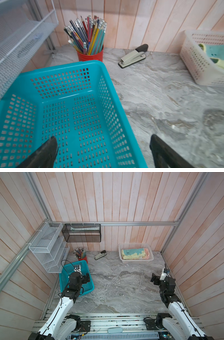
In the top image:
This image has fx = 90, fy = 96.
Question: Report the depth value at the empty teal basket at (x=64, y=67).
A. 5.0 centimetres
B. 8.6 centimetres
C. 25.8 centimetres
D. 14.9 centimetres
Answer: C.

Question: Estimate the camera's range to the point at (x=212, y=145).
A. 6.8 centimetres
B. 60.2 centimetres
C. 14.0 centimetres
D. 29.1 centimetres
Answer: D.

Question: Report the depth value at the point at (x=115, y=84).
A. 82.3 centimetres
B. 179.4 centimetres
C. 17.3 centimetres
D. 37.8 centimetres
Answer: D.

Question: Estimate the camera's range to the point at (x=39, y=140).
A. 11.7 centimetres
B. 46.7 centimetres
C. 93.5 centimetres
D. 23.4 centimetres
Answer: D.

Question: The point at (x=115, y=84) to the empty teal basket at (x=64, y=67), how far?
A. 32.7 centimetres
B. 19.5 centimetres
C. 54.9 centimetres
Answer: B.

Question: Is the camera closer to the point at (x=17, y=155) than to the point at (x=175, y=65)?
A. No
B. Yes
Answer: B.

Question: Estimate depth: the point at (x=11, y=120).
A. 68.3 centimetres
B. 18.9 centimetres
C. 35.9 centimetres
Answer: B.

